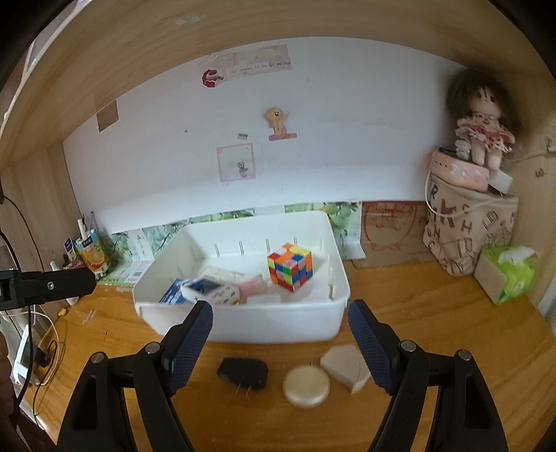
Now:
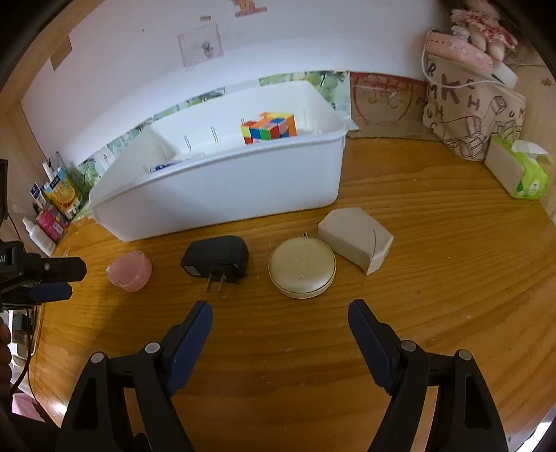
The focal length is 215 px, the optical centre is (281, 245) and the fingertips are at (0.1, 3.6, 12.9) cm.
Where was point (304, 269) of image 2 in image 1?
[307, 390]
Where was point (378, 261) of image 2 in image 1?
[360, 385]
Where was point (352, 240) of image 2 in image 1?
[342, 372]
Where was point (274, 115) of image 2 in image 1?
[295, 250]
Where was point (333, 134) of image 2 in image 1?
[338, 301]
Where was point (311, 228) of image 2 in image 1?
[315, 357]
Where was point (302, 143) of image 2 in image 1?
[315, 308]
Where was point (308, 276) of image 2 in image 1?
[309, 394]
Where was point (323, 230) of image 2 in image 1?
[323, 363]
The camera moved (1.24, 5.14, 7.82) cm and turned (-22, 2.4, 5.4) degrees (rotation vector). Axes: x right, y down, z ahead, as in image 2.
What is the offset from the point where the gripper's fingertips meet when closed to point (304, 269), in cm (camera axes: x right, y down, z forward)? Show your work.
In image 1: (307, 390)
Lens distortion: too large to triangulate
Estimated depth ~ 16.0 cm
Right of the camera = (x - centre x) * depth / focal length = (304 - 281) * 16.0 / 215 = 1.7 cm
Down from the camera = (y - centre y) * depth / focal length = (269 - 245) * 16.0 / 215 = 1.8 cm
Offset = (right, down, depth) - fingertips = (1.7, 1.8, 16.0) - (0.1, 3.6, 12.9) = (1.6, -1.8, 3.1) cm
Between the fingers? no
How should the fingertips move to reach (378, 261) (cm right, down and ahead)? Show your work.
In image 1: (360, 385)
Lens distortion: too large to triangulate
Estimated depth ~ 15.3 cm
Right of the camera ~ 7.5 cm
Down from the camera ~ 1.2 cm
Offset = (right, down, depth) - fingertips = (7.5, 1.2, 15.3) - (0.1, 3.6, 12.9) = (7.4, -2.4, 2.4) cm
Between the fingers? no
